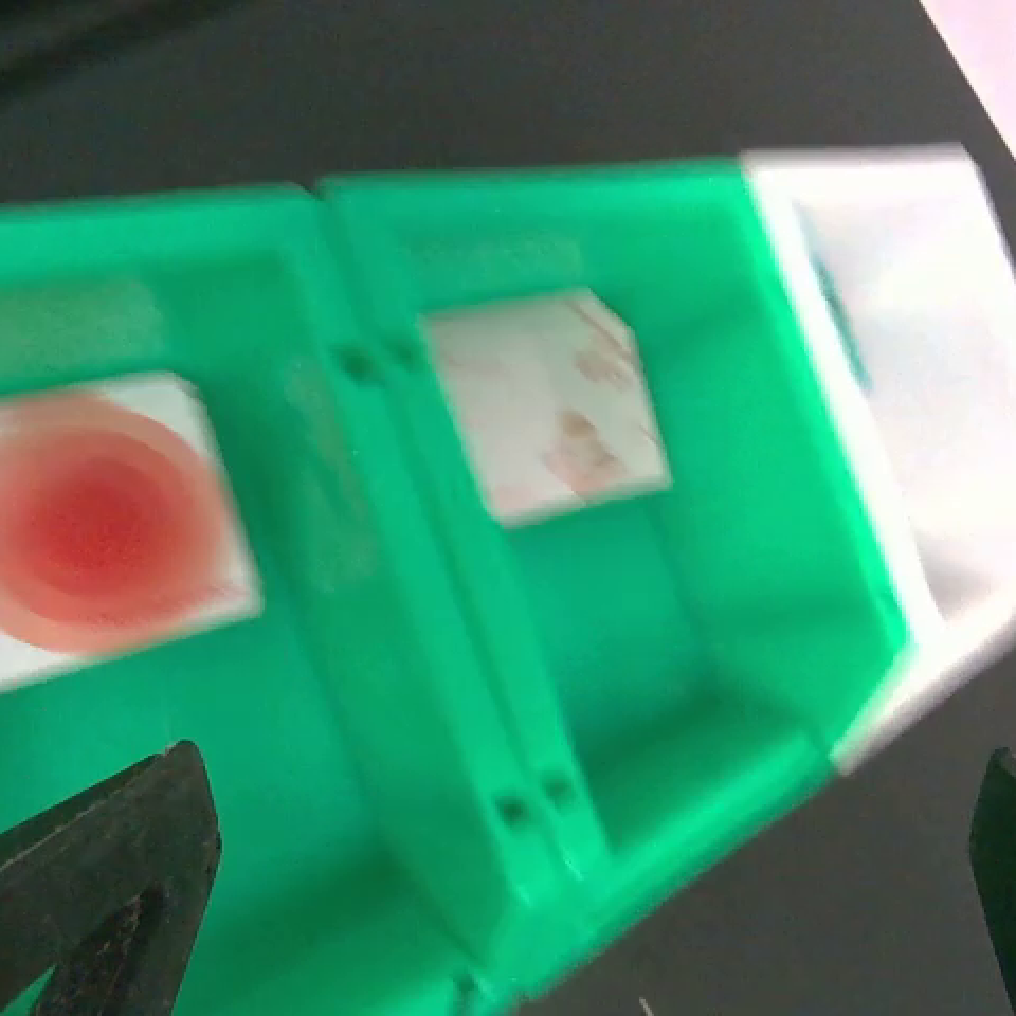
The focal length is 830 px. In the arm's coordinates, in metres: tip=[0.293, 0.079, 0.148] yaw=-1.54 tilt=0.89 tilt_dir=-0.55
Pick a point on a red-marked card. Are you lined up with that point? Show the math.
Red-marked card: pixel (77, 538)
Spot straight below the gripper: (290, 764)
Offset right in the picture ~ -0.053 m
Offset up in the picture ~ 0.047 m
Picture right, in the arm's axes = (cos(yaw), sin(yaw)) = (cos(-1.54), sin(-1.54)) = (0.031, -1.000)
Picture up, in the arm's axes = (-sin(yaw), cos(yaw)) = (1.000, 0.031)
Move = offset right * picture right + offset up * picture up = -0.053 * (0.031, -1.000) + 0.047 * (1.000, 0.031) = (0.045, 0.054) m
Target = tip + move = (0.293, 0.079) + (0.045, 0.054) = (0.338, 0.133) m
Length of the move = sqrt(0.045**2 + 0.054**2) = 0.070 m
Lined up (within 0.02 m)? 0.070 >= 0.02, so no
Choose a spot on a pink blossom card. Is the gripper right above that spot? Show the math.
Pink blossom card: pixel (542, 379)
Spot straight below the gripper: (290, 764)
Offset right in the picture ~ 0.055 m
Offset up in the picture ~ 0.106 m
Picture right, in the arm's axes = (cos(yaw), sin(yaw)) = (cos(-1.54), sin(-1.54)) = (0.031, -1.000)
Picture up, in the arm's axes = (-sin(yaw), cos(yaw)) = (1.000, 0.031)
Move = offset right * picture right + offset up * picture up = 0.055 * (0.031, -1.000) + 0.106 * (1.000, 0.031) = (0.108, -0.052) m
Target = tip + move = (0.293, 0.079) + (0.108, -0.052) = (0.401, 0.027) m
Length of the move = sqrt(0.108**2 + (-0.052)**2) = 0.120 m
Lined up (within 0.02 m)? 0.120 >= 0.02, so no
